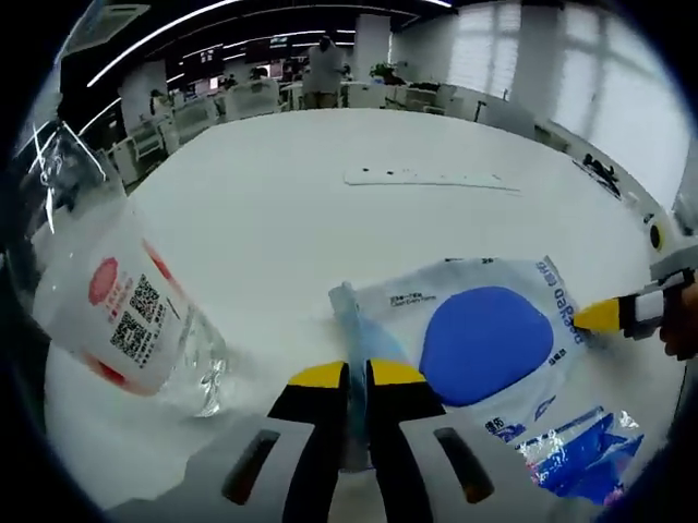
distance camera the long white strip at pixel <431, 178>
The depth of the long white strip at pixel <431, 178> is 297 millimeters.
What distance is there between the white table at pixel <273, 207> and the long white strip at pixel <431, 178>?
The real-world distance between the white table at pixel <273, 207> and the long white strip at pixel <431, 178> is approximately 213 millimeters.
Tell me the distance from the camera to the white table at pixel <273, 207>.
The scene depth at the white table at pixel <273, 207> is 236 millimeters.
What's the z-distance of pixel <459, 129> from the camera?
Measured from the camera, pixel <459, 129> is 576 millimeters away.
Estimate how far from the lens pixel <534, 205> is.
Looking through the camera, pixel <534, 205> is about 277 millimeters away.
